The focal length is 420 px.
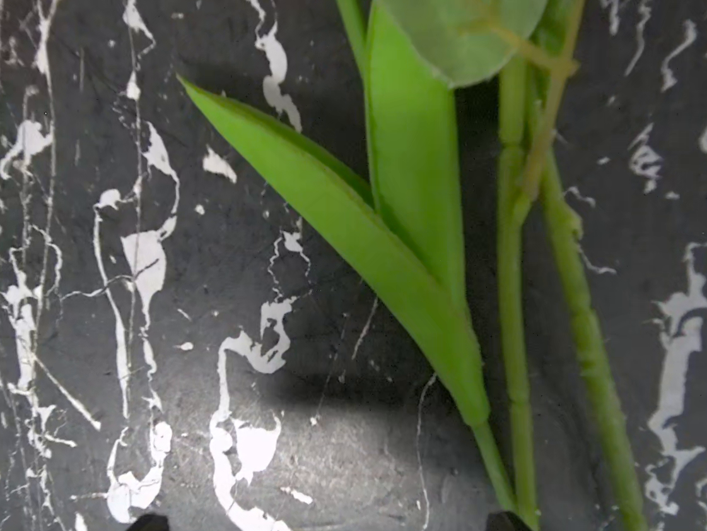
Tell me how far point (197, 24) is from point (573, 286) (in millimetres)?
117

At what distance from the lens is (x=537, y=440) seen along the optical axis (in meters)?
0.116

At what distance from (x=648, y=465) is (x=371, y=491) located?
0.074 meters

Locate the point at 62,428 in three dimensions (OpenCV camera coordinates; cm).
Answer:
(-9.8, 5.1, 13.4)

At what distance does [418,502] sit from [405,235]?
74 millimetres

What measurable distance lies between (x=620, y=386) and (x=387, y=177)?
3.12 inches

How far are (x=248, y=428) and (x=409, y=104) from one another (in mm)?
96

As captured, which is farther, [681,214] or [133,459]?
[133,459]

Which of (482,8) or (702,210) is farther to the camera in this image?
(702,210)

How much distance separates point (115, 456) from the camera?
133 mm

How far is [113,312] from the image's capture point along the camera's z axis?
127mm

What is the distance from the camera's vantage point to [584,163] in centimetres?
10.9

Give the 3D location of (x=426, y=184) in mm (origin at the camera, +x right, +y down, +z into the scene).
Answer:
(16, -17, 99)

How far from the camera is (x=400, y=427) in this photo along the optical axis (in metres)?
0.121

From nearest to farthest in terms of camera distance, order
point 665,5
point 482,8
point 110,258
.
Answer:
point 482,8 → point 665,5 → point 110,258

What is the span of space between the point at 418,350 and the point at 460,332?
0.017 m

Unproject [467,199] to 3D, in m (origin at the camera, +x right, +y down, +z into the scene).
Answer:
(0.029, -0.015, 0.113)

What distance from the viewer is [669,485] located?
0.114 metres

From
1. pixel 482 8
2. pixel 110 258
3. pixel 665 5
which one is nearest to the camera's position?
pixel 482 8

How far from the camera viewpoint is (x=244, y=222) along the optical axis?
4.71 inches

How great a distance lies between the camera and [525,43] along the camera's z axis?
0.080 meters

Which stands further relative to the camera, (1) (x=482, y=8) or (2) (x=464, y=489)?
(2) (x=464, y=489)

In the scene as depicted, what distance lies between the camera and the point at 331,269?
0.388 feet
